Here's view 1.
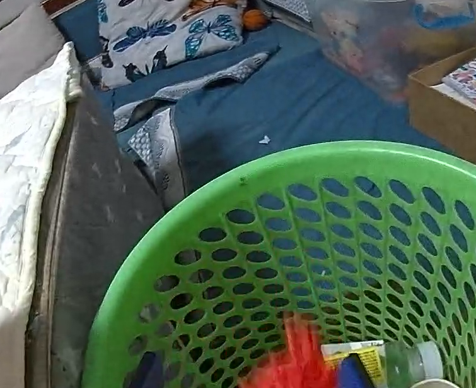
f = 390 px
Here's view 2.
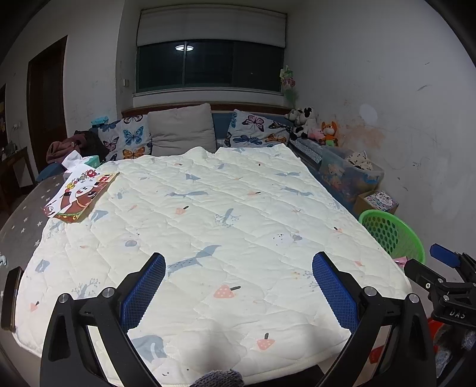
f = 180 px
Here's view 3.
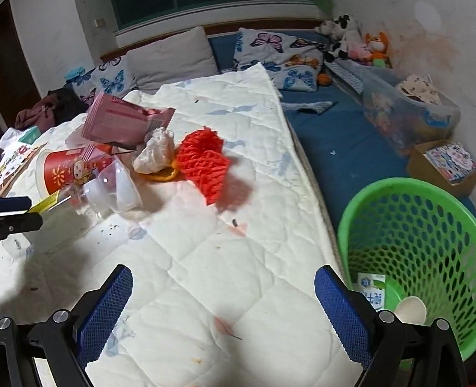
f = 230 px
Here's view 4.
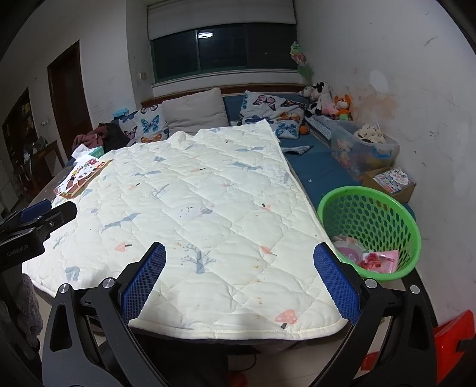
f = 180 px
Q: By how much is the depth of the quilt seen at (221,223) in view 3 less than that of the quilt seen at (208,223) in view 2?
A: 122 mm
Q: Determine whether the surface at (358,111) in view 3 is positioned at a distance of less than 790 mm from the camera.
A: nope
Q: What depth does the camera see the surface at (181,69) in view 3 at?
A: 1347 mm
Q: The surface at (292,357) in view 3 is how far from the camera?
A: 131 mm
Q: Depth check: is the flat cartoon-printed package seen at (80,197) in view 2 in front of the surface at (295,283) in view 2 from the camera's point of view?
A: nope
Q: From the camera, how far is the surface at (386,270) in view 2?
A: 250 mm
